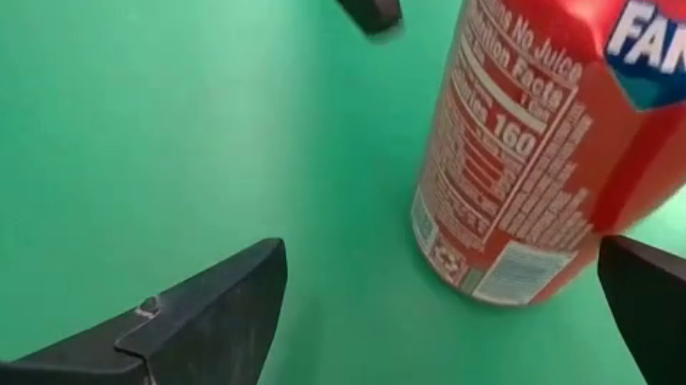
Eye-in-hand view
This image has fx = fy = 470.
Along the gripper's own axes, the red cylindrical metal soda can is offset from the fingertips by 2.4 cm right, 5.3 cm up and 2.4 cm back.
